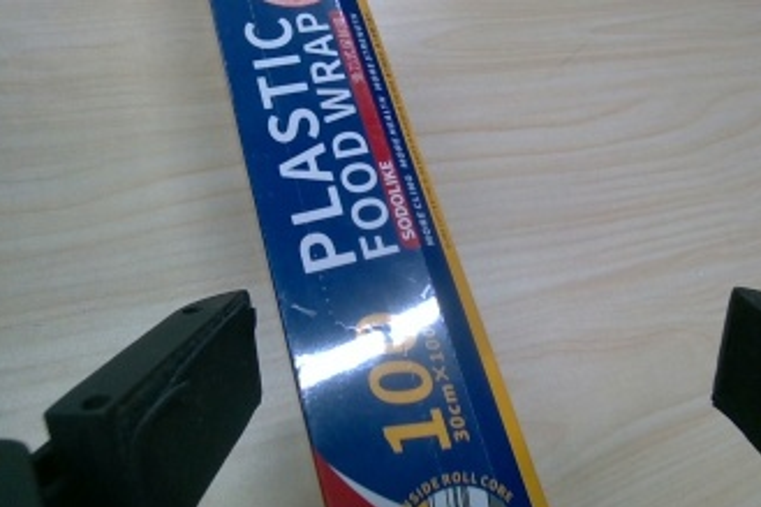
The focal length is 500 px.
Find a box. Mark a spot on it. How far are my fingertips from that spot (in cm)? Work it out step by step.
Where the fingertips would meet: pixel (482, 306), depth ≈ 11.2 cm
Box: pixel (431, 491), depth ≈ 11.4 cm
Forward = object depth - fingertip depth = 11.4 - 11.2 = 0.2 cm
Right of the fingertips ≈ -1.2 cm
Down from the fingertips ≈ 4.2 cm
Straight-line distance = sqrt(forward^2 + right^2 + down^2) = sqrt(0.2^2 + (-1.2)^2 + 4.2^2) = 4.4 cm
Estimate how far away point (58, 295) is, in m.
0.16
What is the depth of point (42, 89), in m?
0.18
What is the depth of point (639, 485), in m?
0.18
